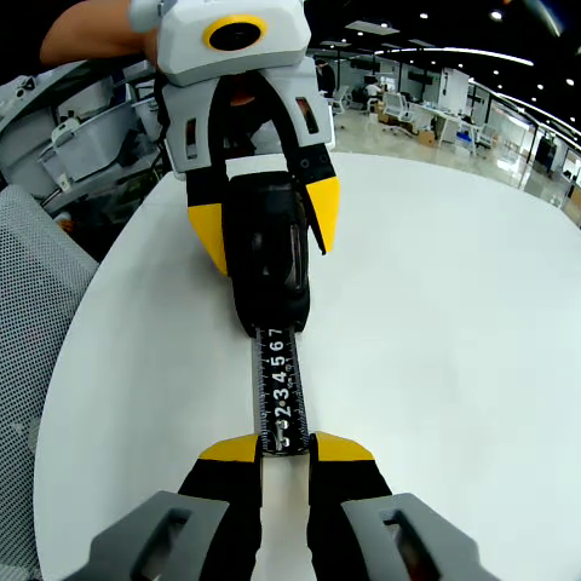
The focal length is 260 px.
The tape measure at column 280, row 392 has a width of 2.3 cm.
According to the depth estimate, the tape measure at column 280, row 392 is 12.8 cm from the camera.
